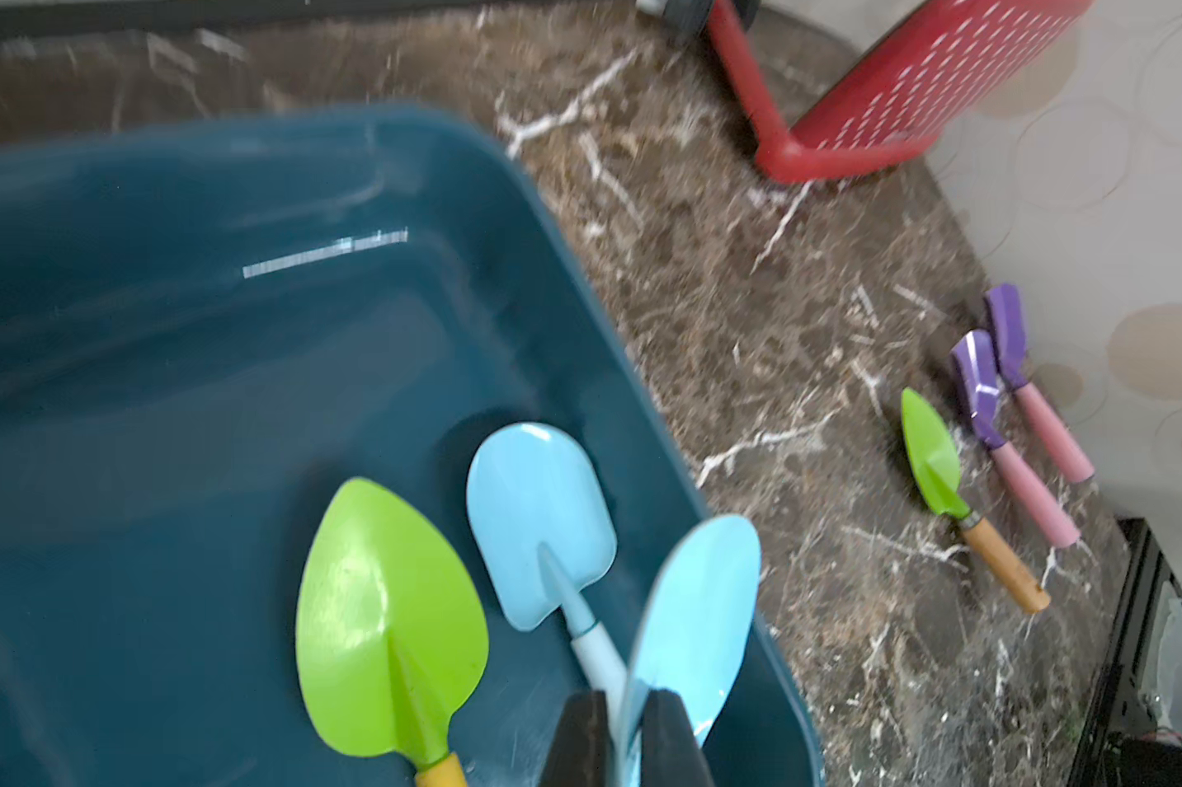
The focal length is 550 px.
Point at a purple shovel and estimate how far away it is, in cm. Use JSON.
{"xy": [976, 354], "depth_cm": 51.5}
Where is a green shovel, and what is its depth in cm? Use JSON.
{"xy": [393, 639], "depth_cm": 22.7}
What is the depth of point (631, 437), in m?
0.262
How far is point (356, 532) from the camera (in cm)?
22.1
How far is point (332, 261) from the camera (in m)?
0.258
